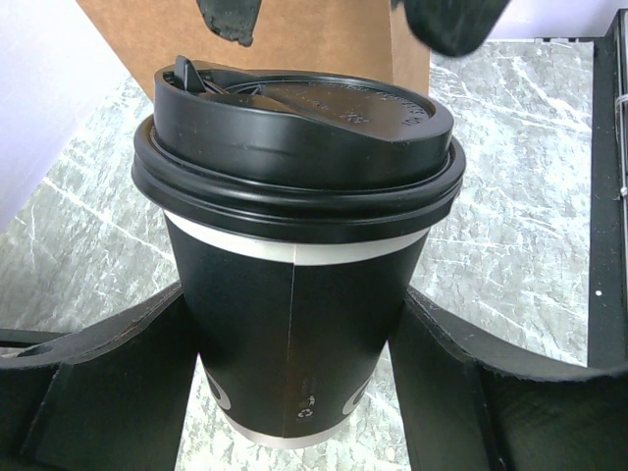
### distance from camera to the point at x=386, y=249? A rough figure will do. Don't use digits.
Nine centimetres

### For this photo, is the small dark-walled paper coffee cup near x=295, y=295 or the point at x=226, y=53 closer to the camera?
The small dark-walled paper coffee cup near x=295, y=295

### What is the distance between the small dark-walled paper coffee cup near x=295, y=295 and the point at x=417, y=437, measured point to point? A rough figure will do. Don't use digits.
Six centimetres

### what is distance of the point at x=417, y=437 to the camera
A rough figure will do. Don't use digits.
Ten centimetres

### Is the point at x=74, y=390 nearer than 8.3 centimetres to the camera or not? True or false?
True

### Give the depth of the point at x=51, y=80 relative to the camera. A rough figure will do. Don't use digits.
Fifty-seven centimetres

